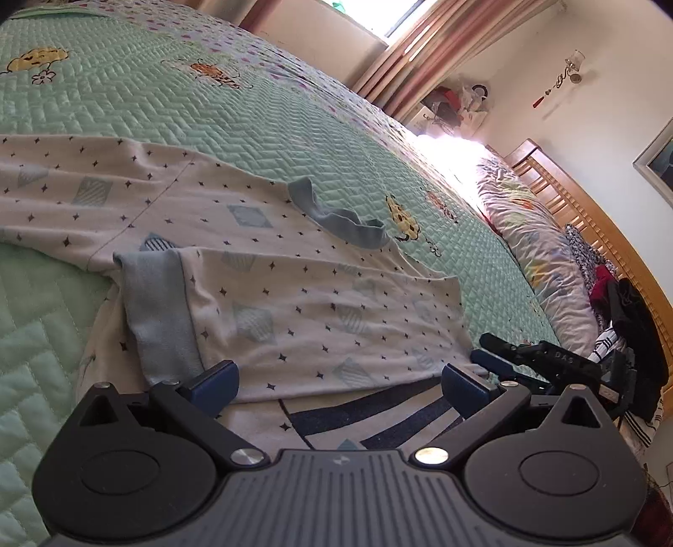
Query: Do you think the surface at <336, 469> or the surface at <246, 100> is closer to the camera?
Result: surface at <336, 469>
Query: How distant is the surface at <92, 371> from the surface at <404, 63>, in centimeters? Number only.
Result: 245.1
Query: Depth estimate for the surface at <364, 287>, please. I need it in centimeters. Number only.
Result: 26.8
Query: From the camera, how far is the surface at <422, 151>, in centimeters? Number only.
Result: 122.5
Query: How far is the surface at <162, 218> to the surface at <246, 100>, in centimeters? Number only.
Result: 33.3
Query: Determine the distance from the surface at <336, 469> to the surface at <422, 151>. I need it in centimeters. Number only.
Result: 137.6
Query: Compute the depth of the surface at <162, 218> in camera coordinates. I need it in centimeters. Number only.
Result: 17.0
